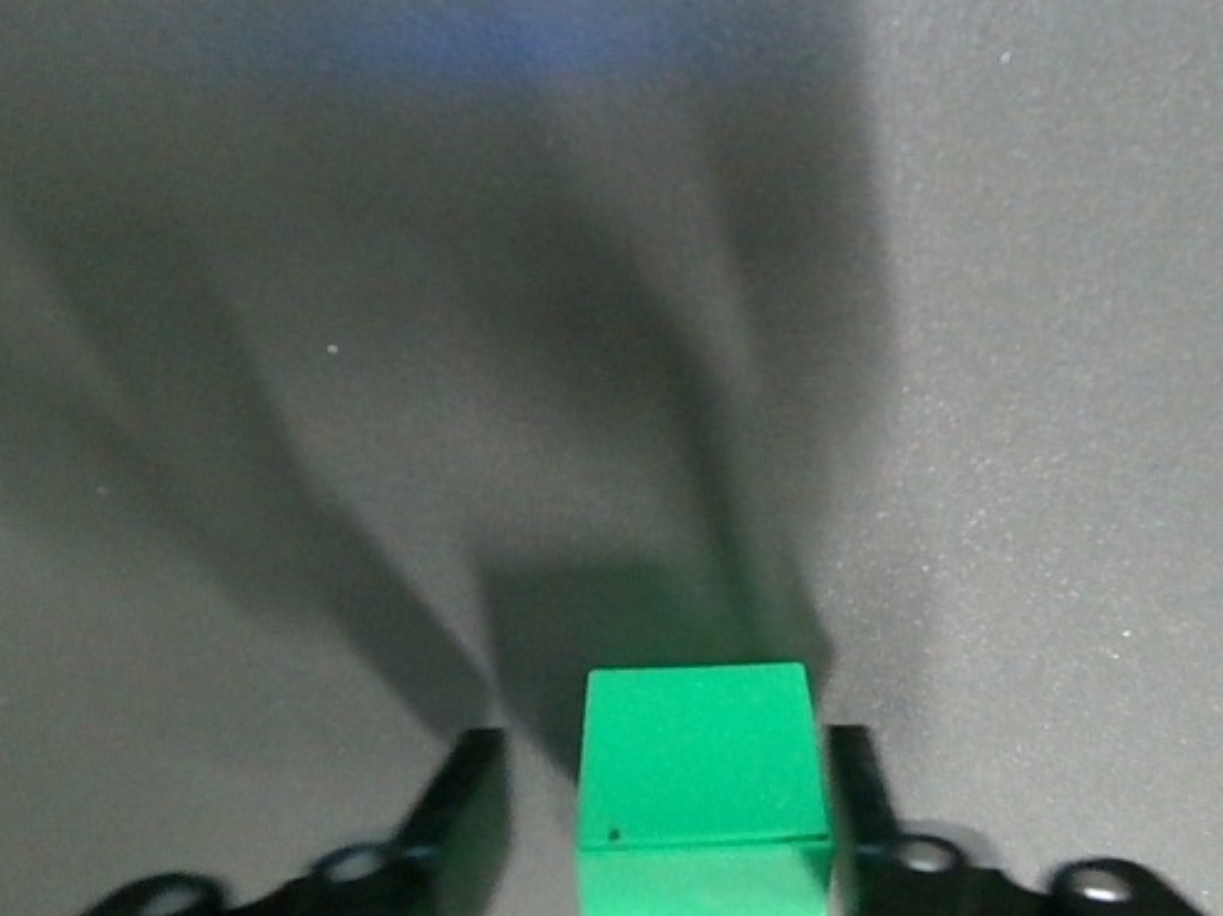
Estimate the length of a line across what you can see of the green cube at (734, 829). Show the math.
Actual size ~ 3.4 cm
Edges: (579, 836), (829, 826)
Apparent size = sqrt((829 - 579)**2 + (836 - 826)**2) = 250 px
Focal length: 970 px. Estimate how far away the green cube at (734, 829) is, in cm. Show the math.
Depth = focal length * actual size / apparent size = 970 * 3.4 / 250 = 13.2 cm
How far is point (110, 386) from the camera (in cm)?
12.5
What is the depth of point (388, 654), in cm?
15.1
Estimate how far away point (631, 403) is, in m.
0.13
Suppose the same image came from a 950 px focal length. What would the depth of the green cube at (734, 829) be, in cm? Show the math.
Depth = focal length * actual size / apparent size = 950 * 3.4 / 250 = 12.9 cm
